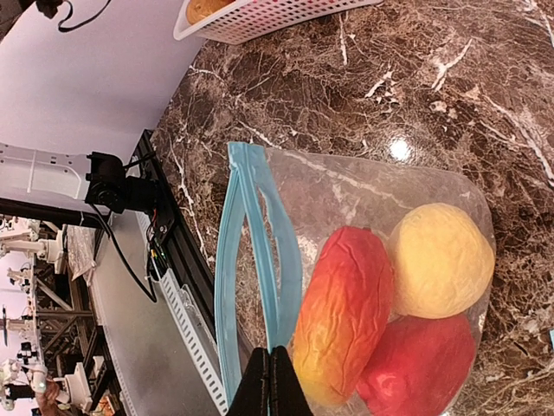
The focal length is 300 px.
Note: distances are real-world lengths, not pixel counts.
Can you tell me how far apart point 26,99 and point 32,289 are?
3.52 metres

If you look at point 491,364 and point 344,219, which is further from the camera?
point 344,219

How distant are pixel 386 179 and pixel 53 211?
77.0 cm

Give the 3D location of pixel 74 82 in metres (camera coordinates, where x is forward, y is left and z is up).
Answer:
(0.490, 0.407, 0.262)

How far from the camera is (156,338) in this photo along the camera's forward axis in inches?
19.16

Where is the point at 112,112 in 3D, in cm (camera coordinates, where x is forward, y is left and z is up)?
(58.5, 35.3, 21.8)

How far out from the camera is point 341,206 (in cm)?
28.2

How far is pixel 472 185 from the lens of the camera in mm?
203

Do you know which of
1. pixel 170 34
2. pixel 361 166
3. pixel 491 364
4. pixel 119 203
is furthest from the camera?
pixel 170 34

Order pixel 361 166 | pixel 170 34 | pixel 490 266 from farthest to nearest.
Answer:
1. pixel 170 34
2. pixel 361 166
3. pixel 490 266

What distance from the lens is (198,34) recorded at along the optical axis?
39.4 cm

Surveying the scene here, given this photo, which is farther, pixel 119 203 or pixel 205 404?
pixel 119 203

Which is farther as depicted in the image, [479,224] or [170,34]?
[170,34]

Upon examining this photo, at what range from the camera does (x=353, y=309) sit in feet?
0.49

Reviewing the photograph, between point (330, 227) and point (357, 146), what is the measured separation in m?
0.09

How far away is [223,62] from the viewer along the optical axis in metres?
0.47

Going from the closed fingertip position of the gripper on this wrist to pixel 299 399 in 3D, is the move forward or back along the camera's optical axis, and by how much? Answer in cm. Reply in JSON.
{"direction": "back", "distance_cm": 3.0}

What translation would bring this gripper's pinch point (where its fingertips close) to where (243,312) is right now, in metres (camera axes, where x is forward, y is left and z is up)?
(0.257, 0.032, -0.076)

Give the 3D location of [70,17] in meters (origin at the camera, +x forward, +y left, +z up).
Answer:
(0.395, 0.378, 0.363)

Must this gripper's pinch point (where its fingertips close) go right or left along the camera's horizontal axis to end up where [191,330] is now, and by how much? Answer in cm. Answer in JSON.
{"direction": "left", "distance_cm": 11.8}

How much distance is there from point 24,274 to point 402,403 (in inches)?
168.53

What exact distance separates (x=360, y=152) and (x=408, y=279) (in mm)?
156

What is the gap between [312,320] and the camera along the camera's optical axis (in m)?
0.15

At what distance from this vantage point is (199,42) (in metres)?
0.57

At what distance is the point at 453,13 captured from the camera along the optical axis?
21.8 centimetres

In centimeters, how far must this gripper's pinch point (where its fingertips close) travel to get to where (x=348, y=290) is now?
7.4

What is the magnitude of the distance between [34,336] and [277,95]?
353.3cm
